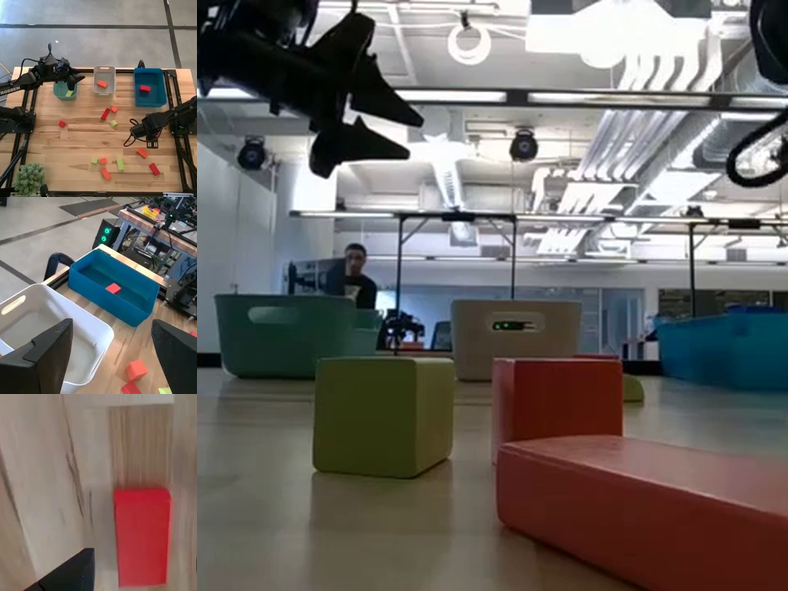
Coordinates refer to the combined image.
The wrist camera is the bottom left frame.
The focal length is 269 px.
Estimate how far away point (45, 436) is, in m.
0.136
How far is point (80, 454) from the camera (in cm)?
14.2
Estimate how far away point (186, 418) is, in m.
0.136
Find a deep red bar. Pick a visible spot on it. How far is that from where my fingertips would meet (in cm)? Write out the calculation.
Where the fingertips would meet: pixel (149, 558), depth: about 10.9 cm
Deep red bar: pixel (142, 536), depth: about 15.2 cm
Ahead = object depth - fingertip depth = 15.2 - 10.9 = 4.3 cm
Right of the fingertips: about 0.0 cm
Down from the fingertips: about -0.5 cm
Straight-line distance = sqrt(ahead^2 + right^2 + down^2) = sqrt(4.3^2 + 0.0^2 + (-0.5)^2) = 4.3 cm
